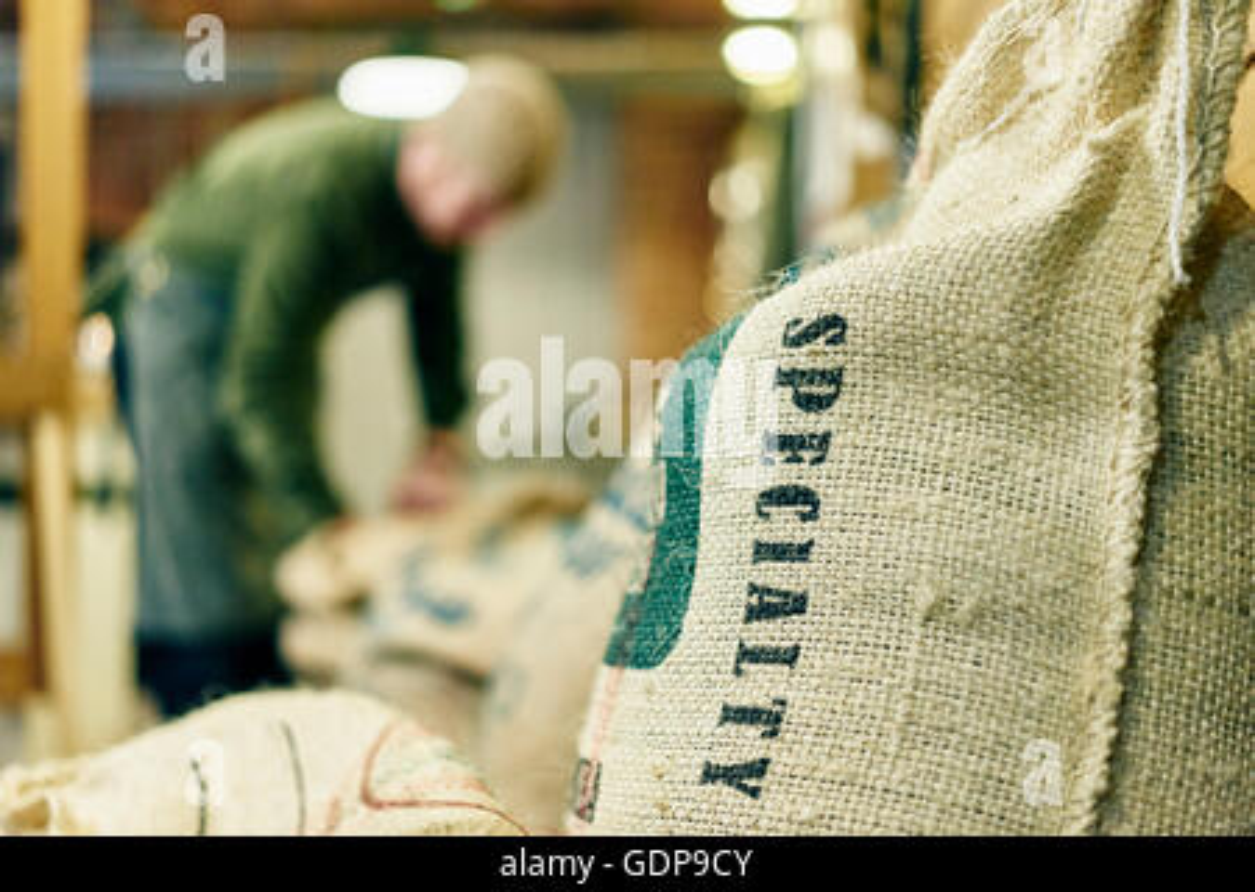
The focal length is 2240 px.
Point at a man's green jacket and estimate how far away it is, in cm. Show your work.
Location: (294, 280)
Endpoints: (283, 112), (322, 519)
Size in pixels = √((322 - 283)² + (519 - 112)²) = 409 px
True size ≈ 67.0 cm
Depth = focal length × true size / size in pixels = 2240 × 67.0 / 409 = 366.9 cm
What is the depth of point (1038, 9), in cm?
188.8
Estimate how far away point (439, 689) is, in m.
2.75
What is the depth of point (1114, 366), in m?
1.79
